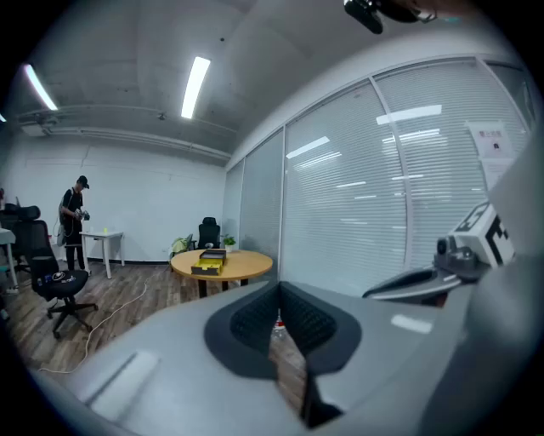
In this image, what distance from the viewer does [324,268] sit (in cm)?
96.0

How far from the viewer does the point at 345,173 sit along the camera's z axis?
0.87m

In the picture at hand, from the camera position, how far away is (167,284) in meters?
1.60

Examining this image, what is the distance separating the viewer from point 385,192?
0.65 meters

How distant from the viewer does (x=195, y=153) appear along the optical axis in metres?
2.87

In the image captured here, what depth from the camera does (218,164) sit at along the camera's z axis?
3260 millimetres

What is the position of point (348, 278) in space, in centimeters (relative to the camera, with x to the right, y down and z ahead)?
(53.3, 44.2, 79.7)

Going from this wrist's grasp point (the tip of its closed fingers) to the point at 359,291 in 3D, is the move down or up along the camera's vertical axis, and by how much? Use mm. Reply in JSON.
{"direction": "down", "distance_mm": 461}

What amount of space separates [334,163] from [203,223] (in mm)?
3024

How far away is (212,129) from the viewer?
8.730 feet

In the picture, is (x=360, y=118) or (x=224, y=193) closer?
(x=360, y=118)

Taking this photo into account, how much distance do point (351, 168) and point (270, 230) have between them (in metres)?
1.07

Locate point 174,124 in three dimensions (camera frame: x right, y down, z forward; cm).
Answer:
(-239.1, -223.5, 221.9)

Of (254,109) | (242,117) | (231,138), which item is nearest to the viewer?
(254,109)

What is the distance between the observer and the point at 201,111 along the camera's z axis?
90.30 inches

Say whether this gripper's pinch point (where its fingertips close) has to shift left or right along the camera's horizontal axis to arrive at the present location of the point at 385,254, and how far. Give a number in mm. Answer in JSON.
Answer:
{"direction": "right", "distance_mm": 680}

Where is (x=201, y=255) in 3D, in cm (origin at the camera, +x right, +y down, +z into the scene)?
(-63.3, 33.1, 101.7)

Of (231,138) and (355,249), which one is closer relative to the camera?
(355,249)

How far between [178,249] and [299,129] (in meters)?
2.87

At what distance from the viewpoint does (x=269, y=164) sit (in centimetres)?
167.7

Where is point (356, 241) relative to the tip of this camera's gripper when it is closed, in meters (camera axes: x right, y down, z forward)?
(0.561, 0.112, 0.677)

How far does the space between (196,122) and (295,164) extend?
2.82 metres

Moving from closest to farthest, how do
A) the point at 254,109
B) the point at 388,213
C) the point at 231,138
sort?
the point at 388,213, the point at 254,109, the point at 231,138

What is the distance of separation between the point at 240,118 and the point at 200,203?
233.7cm

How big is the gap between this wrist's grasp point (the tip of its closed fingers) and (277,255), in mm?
1348

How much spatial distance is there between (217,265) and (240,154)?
229.0cm

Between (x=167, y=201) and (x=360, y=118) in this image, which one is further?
(x=167, y=201)
